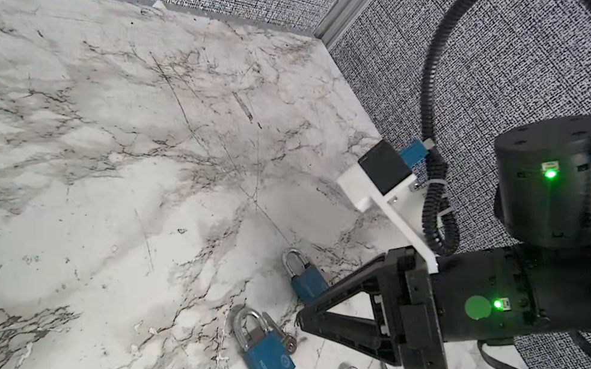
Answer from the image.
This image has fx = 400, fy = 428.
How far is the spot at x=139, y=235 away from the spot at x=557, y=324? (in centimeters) 29.7 cm
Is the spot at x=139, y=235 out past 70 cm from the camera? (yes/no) No
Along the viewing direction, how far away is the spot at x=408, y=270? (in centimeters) 26.6 cm
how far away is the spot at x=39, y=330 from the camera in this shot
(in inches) 9.4 in
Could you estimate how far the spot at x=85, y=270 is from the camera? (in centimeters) 27.7 cm
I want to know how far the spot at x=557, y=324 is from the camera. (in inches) 10.4 in
